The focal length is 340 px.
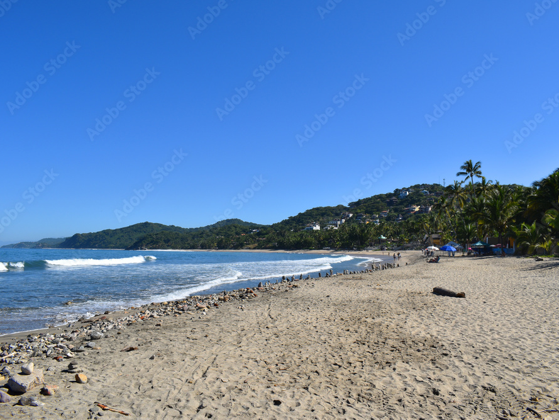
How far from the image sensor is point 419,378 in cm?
502

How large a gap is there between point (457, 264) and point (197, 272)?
2171 centimetres

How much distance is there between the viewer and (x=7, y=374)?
5473 millimetres

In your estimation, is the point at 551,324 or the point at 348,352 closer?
the point at 348,352

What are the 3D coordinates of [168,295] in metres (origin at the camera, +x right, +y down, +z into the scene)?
(-5.46, 4.21, 16.75)

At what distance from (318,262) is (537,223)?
26004 mm

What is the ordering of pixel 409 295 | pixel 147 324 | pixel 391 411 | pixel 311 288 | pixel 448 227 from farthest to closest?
pixel 448 227, pixel 311 288, pixel 409 295, pixel 147 324, pixel 391 411

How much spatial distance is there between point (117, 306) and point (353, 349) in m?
10.5

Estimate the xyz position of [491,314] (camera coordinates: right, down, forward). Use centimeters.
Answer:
(553, 273, 860)

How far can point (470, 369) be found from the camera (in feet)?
17.2

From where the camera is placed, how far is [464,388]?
4.64 meters

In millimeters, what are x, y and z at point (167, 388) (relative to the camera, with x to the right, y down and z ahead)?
(-1622, 2591, 4924)

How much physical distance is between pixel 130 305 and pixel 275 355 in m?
9.81

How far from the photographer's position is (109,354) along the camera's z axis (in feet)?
21.8

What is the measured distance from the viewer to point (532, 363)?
535 centimetres

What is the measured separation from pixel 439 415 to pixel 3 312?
46.2ft

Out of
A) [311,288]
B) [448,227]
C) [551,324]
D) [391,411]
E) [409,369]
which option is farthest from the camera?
[448,227]

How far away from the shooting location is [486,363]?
17.8ft

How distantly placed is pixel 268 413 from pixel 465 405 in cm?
251

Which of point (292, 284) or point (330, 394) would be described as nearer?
point (330, 394)

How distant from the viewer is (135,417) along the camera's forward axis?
4.10m

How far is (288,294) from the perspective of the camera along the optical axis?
14366mm

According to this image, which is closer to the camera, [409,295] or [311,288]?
[409,295]
